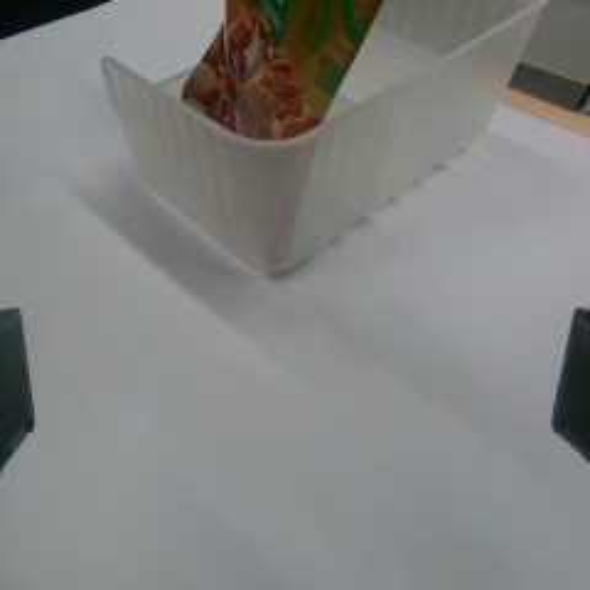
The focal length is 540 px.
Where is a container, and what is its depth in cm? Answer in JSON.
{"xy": [274, 195], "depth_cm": 23.3}
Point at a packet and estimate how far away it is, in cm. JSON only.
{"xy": [261, 84], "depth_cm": 26.1}
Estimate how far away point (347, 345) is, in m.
0.258
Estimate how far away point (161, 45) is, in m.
0.466
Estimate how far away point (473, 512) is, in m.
0.207
